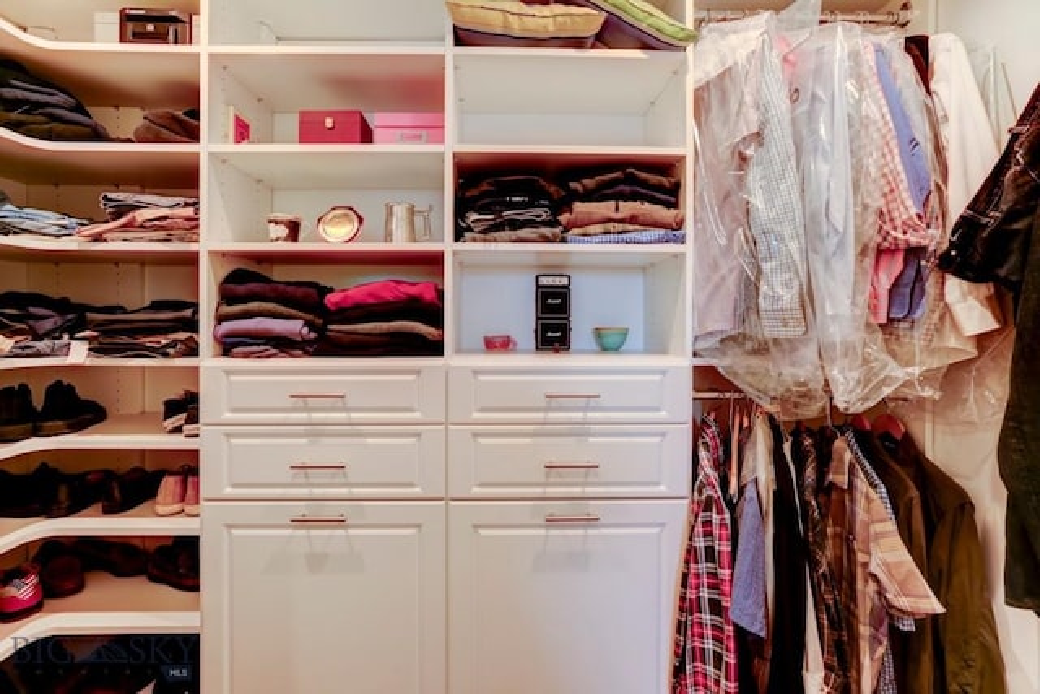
| nearer the camera, the black shoe @ (111, 556) or the plastic garment bag @ (751, 223) | plastic garment bag |
| the boxed item on top shelf @ (333, 127) distance from lens (cm) | 167 |
| the pink folded garment depth value (cm) | 160 |
| estimated 3D distance, the pink folded garment @ (384, 293) to the plastic garment bag @ (751, 223) (cm) | 88 |
